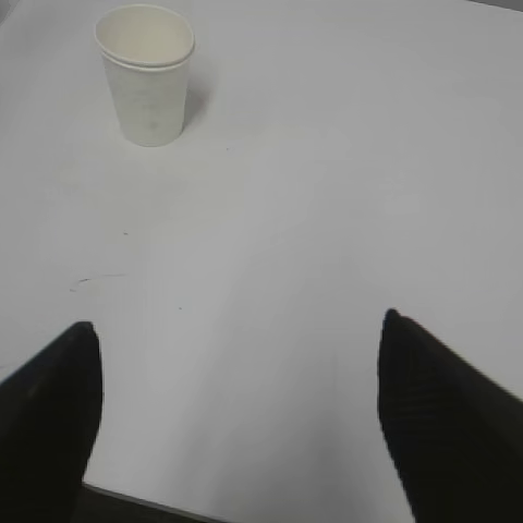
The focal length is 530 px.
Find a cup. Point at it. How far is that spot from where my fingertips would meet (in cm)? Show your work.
Where the fingertips would meet: at (241, 353), depth ≈ 12.1 cm
Cup: at (146, 43), depth ≈ 42.6 cm
Forward = object depth − fingertip depth = 42.6 − 12.1 = 30.5 cm
Right of the fingertips ≈ -7.8 cm
Down from the fingertips ≈ -18.3 cm
Straight-line distance = √(forward² + right² + down²) = √(30.5² + (-7.8)² + (-18.3)²) = 36.4 cm
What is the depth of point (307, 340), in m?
0.358
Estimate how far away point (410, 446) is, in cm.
10.4
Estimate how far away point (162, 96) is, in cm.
40.2
